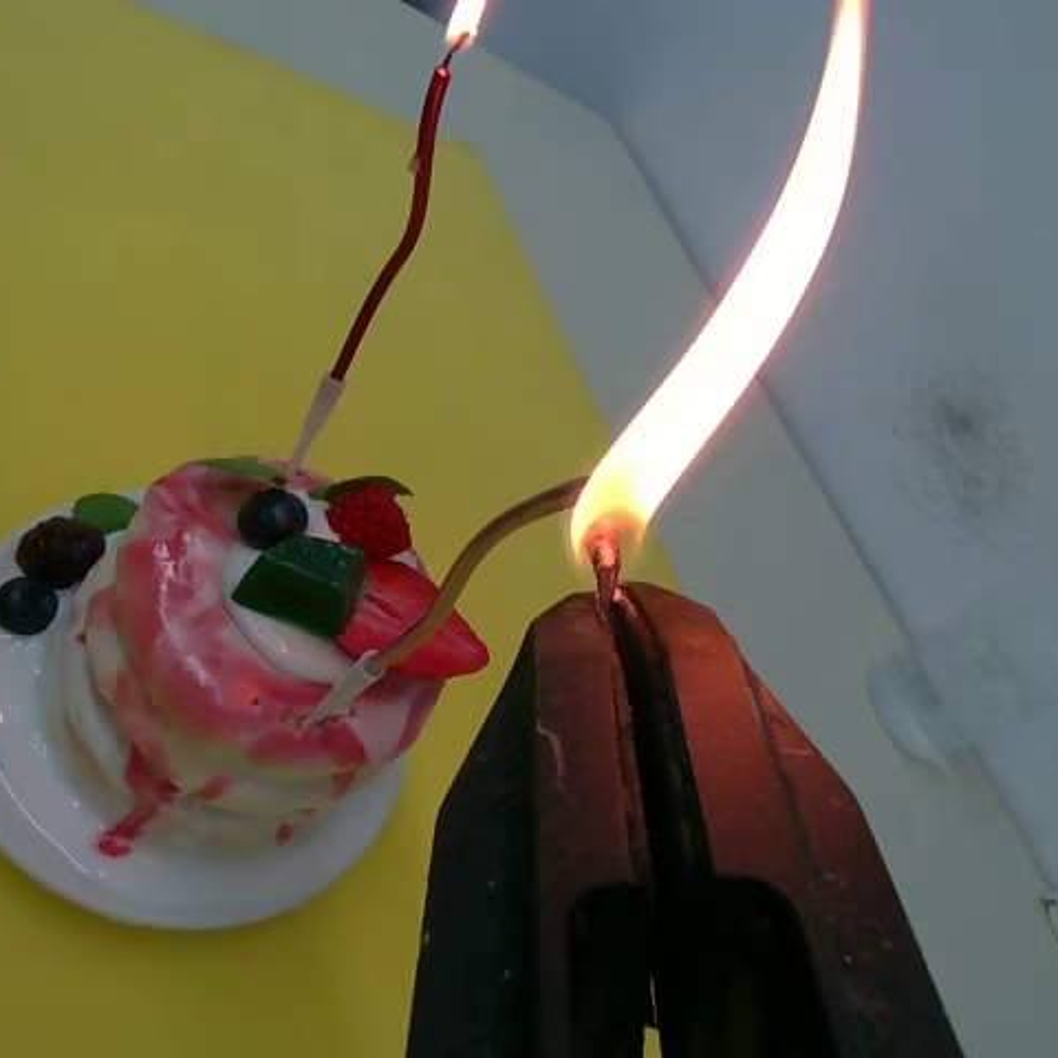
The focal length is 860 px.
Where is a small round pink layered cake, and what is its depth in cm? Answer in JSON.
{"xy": [190, 695], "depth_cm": 17.3}
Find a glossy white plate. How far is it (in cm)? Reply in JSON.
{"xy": [14, 781], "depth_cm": 18.9}
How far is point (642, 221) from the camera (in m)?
0.736
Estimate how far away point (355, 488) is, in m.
0.201
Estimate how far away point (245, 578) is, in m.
0.178
